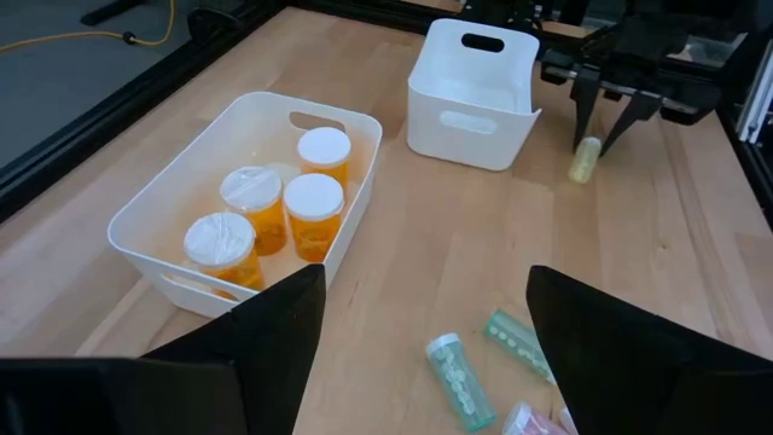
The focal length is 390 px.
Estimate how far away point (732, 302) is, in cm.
36.0
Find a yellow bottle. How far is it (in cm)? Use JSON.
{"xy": [219, 243], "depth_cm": 26.6}
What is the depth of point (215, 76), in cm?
53.7
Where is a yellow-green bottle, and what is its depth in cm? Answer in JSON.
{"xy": [588, 149], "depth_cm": 45.0}
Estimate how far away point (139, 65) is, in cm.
213.4
